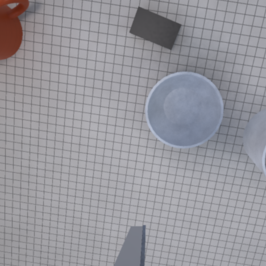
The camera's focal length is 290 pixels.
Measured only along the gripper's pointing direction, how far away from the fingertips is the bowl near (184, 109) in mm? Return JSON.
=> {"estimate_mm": 280}
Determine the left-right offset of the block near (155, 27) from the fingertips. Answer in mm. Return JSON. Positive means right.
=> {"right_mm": -21}
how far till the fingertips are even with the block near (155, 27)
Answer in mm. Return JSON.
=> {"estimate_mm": 265}
